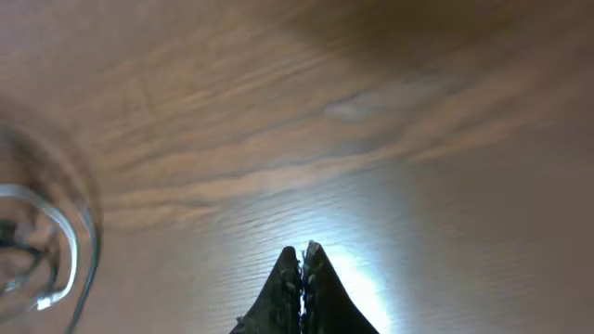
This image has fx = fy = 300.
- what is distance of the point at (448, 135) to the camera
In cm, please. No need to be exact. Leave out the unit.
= 19
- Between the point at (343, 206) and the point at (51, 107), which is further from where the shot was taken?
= point at (51, 107)
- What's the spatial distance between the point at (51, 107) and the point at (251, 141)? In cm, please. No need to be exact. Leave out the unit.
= 18
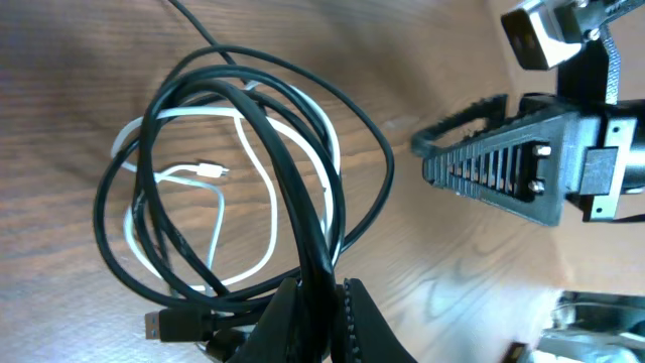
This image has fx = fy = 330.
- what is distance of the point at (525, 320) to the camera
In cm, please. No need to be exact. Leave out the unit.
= 63
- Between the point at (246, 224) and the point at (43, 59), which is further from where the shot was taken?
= point at (246, 224)
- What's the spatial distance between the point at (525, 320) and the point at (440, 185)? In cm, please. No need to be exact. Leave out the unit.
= 60
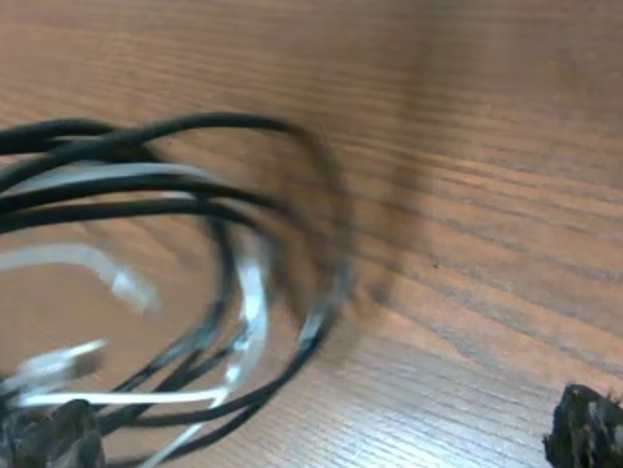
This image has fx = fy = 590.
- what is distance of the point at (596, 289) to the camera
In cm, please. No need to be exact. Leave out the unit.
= 24
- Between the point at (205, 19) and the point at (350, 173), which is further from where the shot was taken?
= point at (205, 19)
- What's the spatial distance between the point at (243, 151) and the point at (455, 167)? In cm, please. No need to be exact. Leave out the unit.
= 13
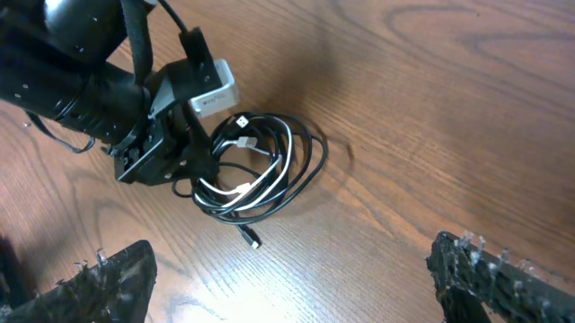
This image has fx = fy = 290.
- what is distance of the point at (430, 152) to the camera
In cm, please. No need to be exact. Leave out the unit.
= 32
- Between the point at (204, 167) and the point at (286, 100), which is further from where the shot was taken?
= point at (286, 100)
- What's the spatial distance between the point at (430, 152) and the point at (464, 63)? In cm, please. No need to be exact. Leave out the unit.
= 12
